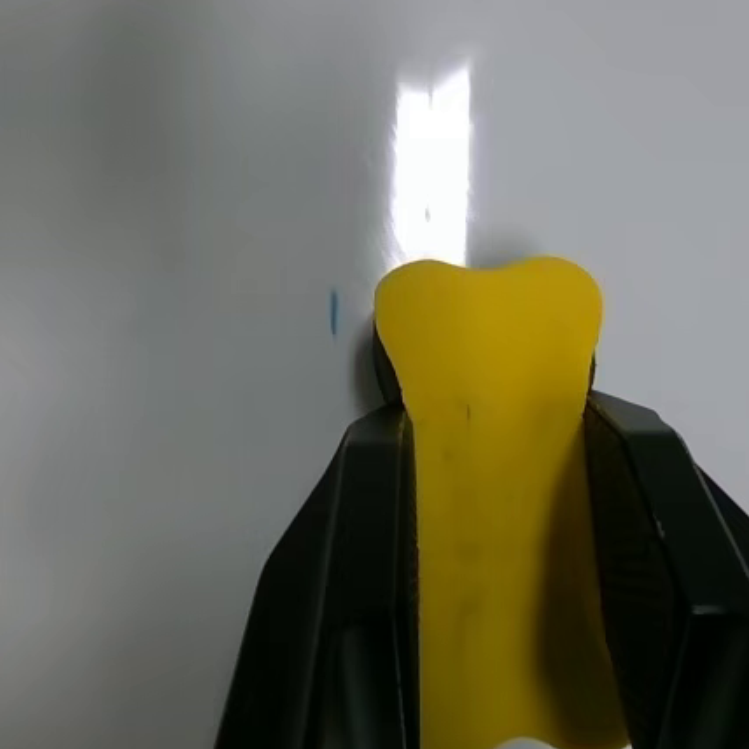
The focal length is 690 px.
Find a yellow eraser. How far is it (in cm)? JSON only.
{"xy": [487, 468], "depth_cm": 9.1}
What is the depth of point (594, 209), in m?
0.13
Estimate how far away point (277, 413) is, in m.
0.12
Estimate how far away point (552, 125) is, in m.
0.13
